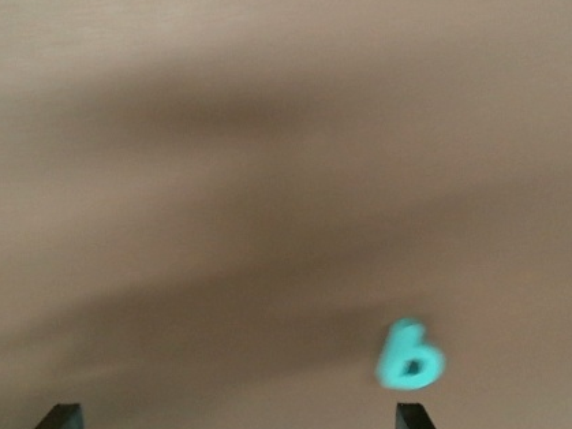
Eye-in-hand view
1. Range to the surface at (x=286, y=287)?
~22.1 cm
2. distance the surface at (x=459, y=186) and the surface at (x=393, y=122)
~4.1 cm
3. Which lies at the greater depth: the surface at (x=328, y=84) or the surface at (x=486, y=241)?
the surface at (x=486, y=241)
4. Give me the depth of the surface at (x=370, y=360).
~24.1 cm
